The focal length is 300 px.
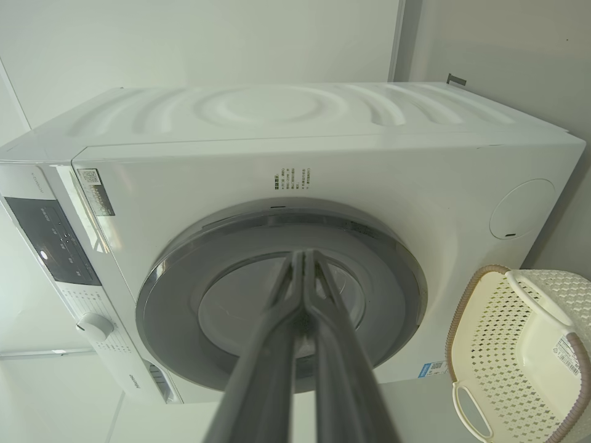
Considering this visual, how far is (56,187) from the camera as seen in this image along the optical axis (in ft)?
1.175

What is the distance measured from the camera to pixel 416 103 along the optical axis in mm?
518

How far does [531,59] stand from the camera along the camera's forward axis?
526 millimetres

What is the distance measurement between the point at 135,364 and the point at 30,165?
1.323ft

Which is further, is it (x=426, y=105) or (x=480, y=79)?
(x=480, y=79)

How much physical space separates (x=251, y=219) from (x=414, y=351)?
20.17 inches

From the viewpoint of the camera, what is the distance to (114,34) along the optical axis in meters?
0.822

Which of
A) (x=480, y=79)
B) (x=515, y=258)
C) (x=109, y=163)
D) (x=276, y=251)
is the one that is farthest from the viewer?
(x=480, y=79)

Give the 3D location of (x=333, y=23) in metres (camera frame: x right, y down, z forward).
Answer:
(0.109, -0.568, 0.851)

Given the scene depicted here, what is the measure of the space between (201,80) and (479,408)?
104.0 cm

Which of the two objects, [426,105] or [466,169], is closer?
[466,169]

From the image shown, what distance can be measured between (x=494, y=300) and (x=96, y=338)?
673mm

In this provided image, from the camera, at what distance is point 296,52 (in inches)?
34.88

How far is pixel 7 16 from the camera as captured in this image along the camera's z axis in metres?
0.767

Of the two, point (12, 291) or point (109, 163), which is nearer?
point (109, 163)

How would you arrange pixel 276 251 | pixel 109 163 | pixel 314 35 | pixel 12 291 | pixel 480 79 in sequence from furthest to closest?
pixel 12 291, pixel 314 35, pixel 480 79, pixel 276 251, pixel 109 163

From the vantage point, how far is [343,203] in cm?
40.6

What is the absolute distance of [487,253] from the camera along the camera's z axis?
48.9cm

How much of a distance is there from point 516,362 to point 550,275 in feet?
0.782

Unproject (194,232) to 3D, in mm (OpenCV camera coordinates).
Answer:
(-127, 13, 383)

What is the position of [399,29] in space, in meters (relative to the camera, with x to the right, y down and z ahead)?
(0.307, -0.567, 0.871)

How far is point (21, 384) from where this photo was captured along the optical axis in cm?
130.5

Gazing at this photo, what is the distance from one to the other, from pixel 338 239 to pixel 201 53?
30.08 inches
